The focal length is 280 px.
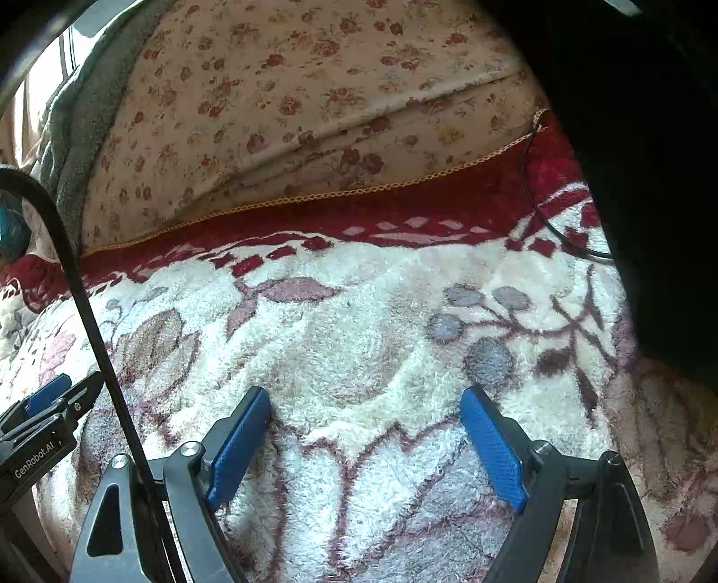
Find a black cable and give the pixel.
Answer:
[90, 323]

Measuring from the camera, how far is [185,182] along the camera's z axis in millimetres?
285

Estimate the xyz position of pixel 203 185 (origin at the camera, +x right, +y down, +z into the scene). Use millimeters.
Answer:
(-205, -172, 286)

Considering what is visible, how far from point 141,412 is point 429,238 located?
0.233m

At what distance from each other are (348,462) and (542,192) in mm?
265

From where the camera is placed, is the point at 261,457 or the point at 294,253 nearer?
the point at 261,457

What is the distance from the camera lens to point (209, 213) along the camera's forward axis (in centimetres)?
30.6

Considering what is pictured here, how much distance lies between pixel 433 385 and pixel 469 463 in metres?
0.039

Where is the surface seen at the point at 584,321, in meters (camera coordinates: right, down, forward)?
(0.144, 0.002, 0.136)

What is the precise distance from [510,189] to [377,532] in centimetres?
29.1

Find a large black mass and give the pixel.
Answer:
(651, 180)

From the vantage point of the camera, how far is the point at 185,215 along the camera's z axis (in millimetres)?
304

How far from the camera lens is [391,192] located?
0.937ft

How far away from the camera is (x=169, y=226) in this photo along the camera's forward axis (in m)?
0.312

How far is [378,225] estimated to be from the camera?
23.7 cm

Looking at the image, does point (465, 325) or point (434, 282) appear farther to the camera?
point (434, 282)

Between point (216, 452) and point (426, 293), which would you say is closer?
point (216, 452)

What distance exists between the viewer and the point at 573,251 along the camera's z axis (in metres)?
0.166

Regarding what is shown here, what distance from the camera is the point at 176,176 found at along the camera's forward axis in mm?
282
